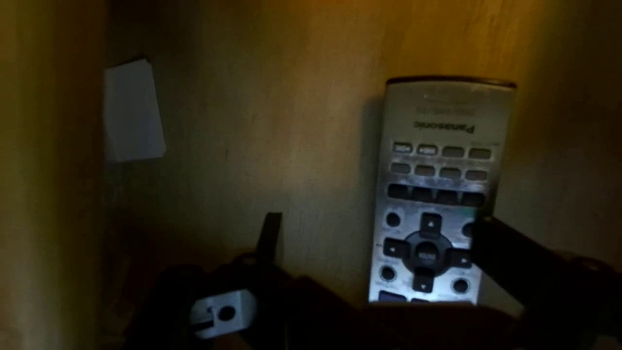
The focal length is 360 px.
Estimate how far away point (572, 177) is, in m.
0.16
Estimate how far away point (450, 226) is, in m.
0.15
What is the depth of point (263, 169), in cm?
20.6
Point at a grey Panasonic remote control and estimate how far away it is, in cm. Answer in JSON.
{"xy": [445, 112], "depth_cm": 14.3}
